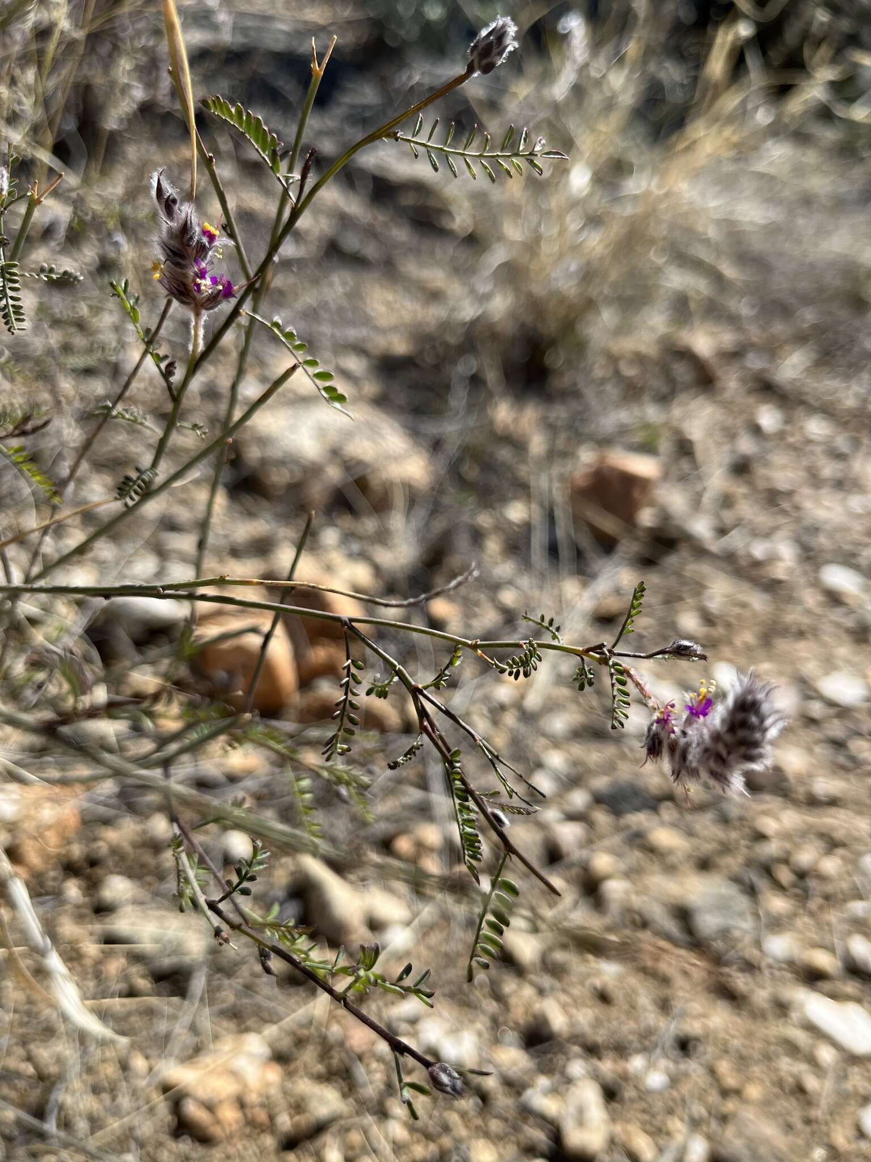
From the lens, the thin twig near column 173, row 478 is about 24.9cm away.
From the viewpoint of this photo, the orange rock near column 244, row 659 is 39.8cm away.
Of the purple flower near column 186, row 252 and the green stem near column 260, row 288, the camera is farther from the green stem.
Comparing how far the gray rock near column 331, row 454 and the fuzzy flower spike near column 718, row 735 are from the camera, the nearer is the fuzzy flower spike.
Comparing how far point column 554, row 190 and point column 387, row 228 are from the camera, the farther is point column 387, row 228.
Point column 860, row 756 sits 42.6cm from the camera.
